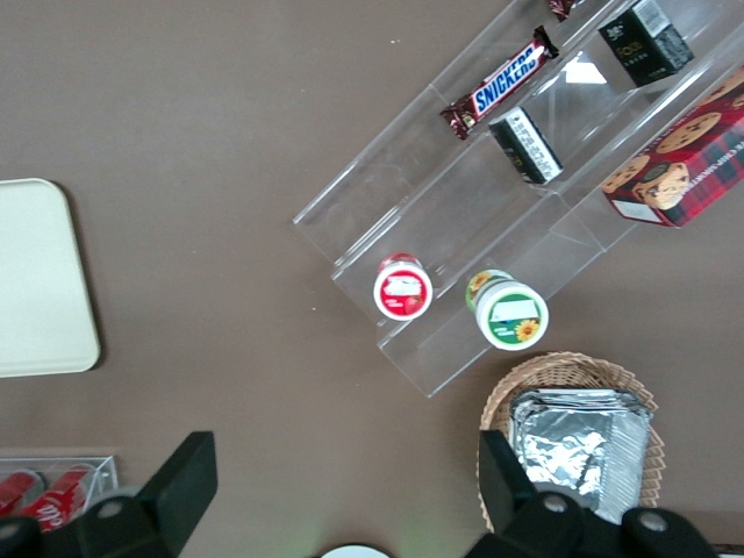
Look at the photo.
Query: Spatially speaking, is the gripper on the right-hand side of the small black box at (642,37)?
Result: No.
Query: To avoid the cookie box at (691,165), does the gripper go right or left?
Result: Left.
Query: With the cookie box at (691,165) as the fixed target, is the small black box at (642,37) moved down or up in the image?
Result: Down.
